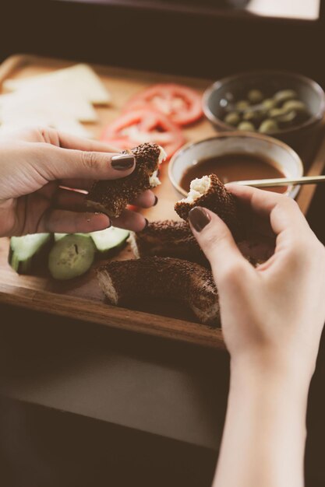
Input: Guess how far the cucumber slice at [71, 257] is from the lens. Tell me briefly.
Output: Looks like 654 millimeters.
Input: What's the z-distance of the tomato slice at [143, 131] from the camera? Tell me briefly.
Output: 808 millimeters, roughly.
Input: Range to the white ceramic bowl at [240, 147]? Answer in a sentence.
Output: I'd estimate 728 millimeters.
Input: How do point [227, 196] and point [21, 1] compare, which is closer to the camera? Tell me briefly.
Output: point [227, 196]
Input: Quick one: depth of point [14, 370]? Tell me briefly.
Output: Roughly 602 millimeters.
